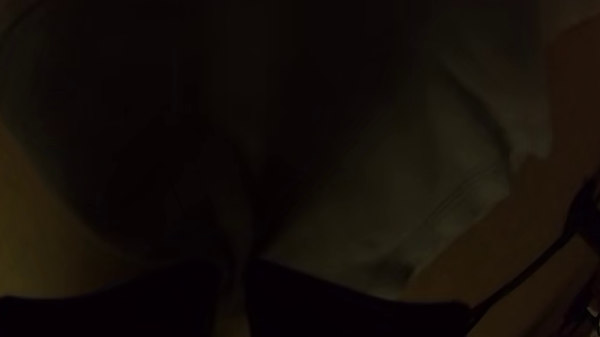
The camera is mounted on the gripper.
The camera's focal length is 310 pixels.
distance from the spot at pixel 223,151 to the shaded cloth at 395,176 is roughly 6 centimetres
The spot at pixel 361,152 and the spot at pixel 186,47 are 6 centimetres apart.
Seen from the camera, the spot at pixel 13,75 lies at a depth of 6 centimetres.
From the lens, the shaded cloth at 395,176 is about 10 centimetres away.
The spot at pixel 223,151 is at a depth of 8 centimetres.
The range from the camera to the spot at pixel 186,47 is 7 centimetres.
